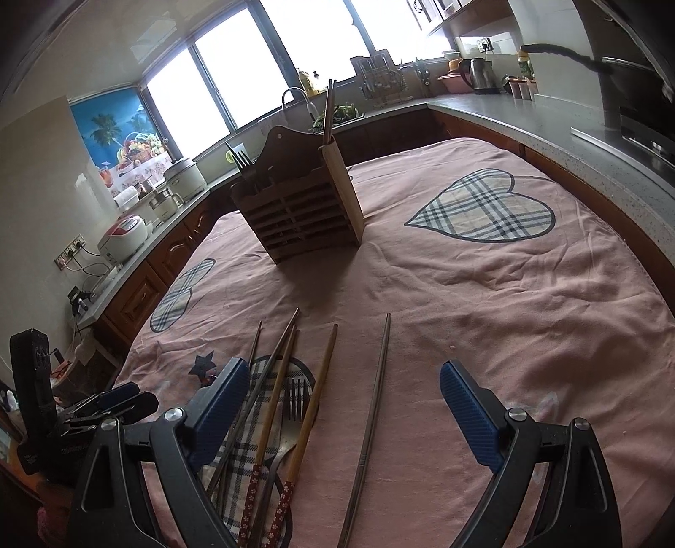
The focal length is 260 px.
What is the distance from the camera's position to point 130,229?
40.37 inches

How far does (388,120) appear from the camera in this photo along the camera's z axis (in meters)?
1.140

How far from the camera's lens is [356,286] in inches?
11.06

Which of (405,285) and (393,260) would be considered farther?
(393,260)

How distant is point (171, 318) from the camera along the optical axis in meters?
0.406

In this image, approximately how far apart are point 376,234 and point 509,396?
10.48 inches

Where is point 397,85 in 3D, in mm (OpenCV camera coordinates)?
(347, -1307, 1263)

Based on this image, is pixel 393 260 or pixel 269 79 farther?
pixel 269 79

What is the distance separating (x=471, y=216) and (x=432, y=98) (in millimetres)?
1410

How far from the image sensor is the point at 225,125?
181.1 cm

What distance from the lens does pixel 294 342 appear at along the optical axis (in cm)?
25.3

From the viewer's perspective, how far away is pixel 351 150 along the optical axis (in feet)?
4.214

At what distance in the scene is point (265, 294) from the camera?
340 mm

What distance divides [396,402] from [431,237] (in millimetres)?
202

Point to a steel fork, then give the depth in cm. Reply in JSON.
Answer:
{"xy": [296, 398], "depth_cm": 20.5}

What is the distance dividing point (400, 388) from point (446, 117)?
1.090 metres

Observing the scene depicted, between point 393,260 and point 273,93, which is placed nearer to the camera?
point 393,260

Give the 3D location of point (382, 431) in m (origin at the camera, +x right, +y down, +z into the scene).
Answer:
(0.028, 0.099, 0.160)
